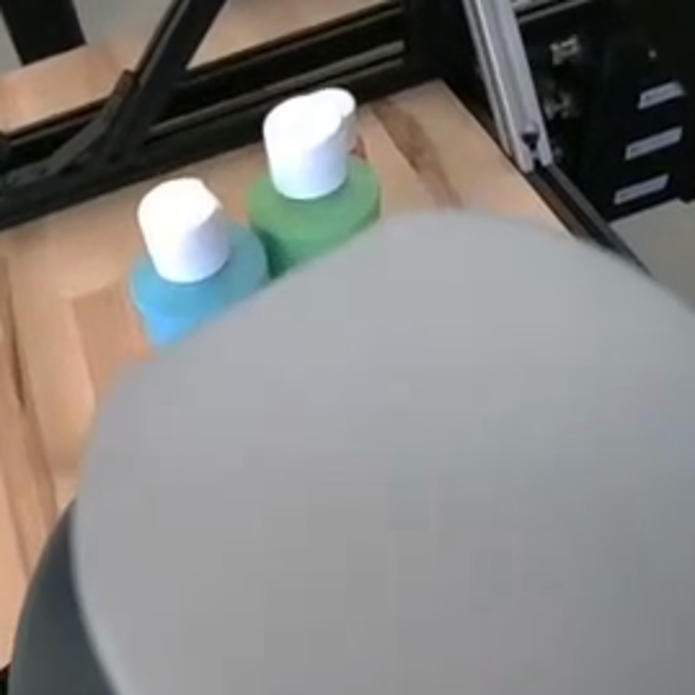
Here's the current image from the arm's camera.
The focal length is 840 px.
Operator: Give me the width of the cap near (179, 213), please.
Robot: 0.030 m.
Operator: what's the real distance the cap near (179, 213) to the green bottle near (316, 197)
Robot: 0.056 m.
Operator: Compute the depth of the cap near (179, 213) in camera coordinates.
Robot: 0.289 m.
